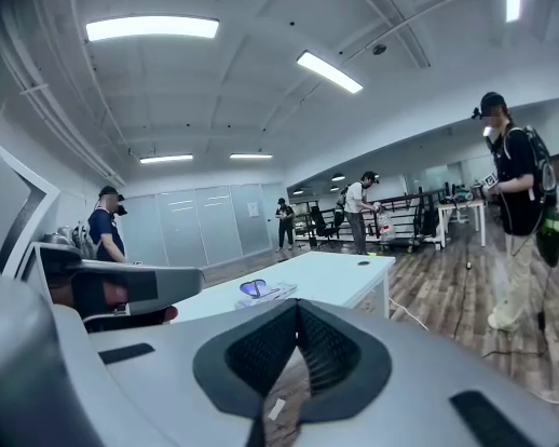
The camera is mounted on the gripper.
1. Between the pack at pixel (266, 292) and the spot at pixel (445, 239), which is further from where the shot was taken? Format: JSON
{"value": "spot at pixel (445, 239)"}
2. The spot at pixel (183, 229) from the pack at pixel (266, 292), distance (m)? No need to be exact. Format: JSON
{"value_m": 4.5}
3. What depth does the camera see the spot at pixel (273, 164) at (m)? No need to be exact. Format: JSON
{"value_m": 5.7}
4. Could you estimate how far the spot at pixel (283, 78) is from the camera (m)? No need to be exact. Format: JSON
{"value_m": 2.5}
